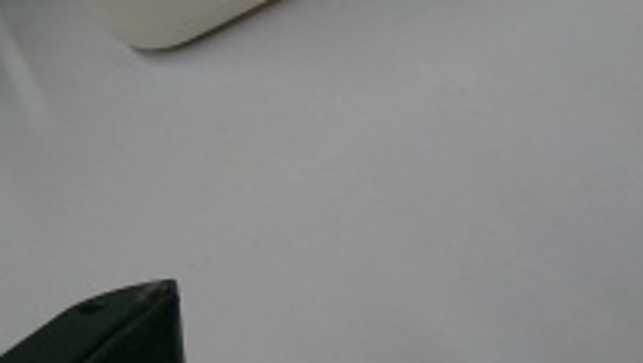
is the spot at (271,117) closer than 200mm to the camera no
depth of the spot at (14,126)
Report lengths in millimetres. 363
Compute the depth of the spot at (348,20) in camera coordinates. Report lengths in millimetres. 342
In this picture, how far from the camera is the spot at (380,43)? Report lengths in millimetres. 323
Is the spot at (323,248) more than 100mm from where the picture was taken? yes
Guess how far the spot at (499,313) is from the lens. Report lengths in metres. 0.205
